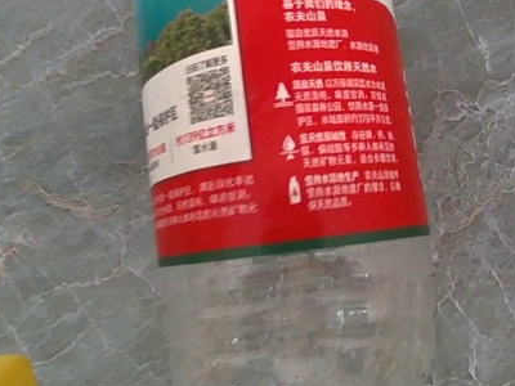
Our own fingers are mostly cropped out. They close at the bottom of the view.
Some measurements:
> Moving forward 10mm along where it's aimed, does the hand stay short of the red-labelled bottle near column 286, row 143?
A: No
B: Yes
B
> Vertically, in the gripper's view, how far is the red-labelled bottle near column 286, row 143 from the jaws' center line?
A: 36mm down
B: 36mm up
B
